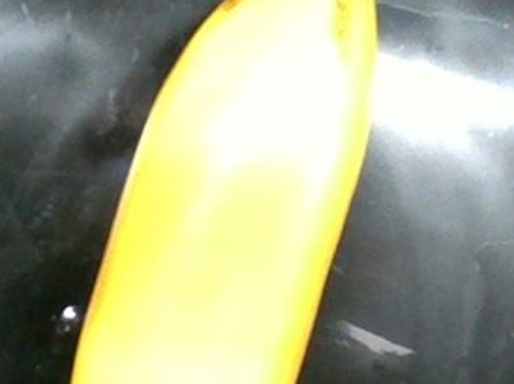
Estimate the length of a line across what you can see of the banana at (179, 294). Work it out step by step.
Actual span: about 3.5 cm
Opposite edges: (99, 273), (309, 329)
Span in pixels = sqrt((309 - 99)^2 + (329 - 273)^2) = 217 px
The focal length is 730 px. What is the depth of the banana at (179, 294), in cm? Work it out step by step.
Distance = focal length * actual span / span in pixels = 730 * 3.5 / 217 = 11.8 cm
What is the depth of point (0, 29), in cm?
14.7
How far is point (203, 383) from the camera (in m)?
0.11
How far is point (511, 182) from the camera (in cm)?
15.5
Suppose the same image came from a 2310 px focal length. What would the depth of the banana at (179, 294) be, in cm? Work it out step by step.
Distance = focal length * actual span / span in pixels = 2310 * 3.5 / 217 = 37.3 cm
